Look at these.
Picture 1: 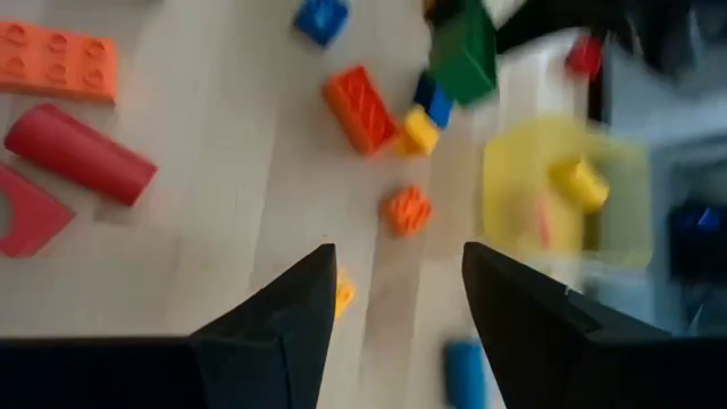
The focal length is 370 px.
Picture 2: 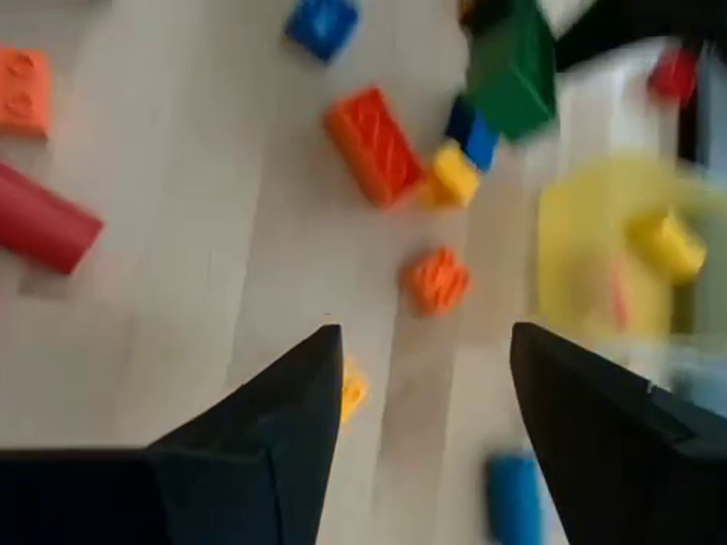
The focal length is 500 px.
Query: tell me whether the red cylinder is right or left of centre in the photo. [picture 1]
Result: left
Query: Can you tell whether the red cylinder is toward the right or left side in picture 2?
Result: left
